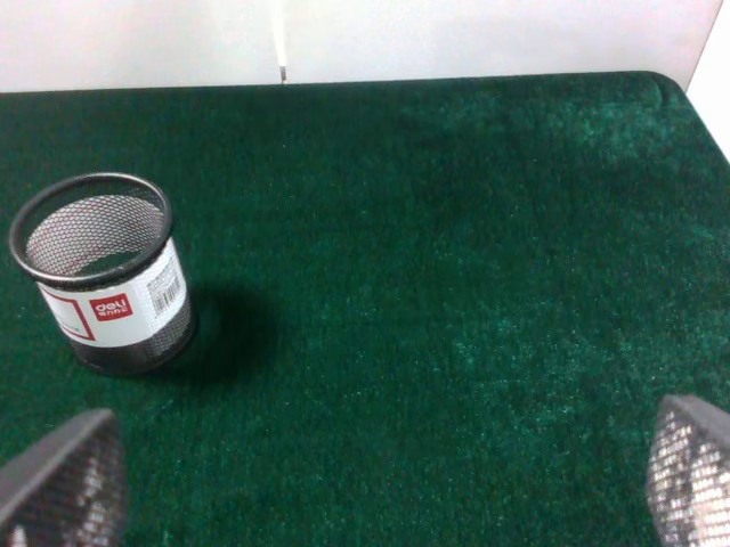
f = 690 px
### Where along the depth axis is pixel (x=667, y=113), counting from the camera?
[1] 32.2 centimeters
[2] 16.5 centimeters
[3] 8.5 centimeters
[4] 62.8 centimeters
4

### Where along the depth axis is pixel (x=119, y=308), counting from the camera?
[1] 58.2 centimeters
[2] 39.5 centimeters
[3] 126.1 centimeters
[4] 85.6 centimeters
2

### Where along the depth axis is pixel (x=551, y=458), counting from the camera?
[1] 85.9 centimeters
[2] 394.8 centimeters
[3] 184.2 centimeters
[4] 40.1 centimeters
4

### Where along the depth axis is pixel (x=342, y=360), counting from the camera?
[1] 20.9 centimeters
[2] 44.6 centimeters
2

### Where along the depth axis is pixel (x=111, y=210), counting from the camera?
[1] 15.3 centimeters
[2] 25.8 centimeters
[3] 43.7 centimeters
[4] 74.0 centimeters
3

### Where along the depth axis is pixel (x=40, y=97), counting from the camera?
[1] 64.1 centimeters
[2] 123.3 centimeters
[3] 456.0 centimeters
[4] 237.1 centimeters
1

